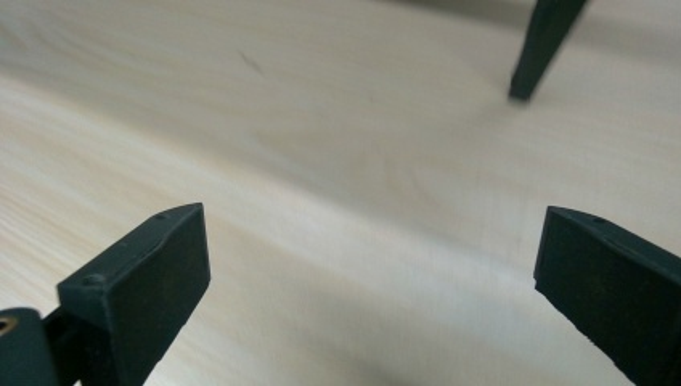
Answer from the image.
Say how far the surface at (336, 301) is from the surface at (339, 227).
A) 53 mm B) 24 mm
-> A) 53 mm
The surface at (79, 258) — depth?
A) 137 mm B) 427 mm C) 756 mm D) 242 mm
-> D) 242 mm
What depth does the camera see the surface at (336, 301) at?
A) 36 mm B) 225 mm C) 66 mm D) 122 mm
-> B) 225 mm
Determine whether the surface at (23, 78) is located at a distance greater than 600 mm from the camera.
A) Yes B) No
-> B) No
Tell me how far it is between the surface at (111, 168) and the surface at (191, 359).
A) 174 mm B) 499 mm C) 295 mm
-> A) 174 mm
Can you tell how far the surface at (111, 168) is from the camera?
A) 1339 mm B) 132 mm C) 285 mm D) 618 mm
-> C) 285 mm
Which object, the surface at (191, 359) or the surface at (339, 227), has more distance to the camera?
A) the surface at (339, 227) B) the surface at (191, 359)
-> A) the surface at (339, 227)
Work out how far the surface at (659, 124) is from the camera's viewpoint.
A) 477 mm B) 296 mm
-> B) 296 mm
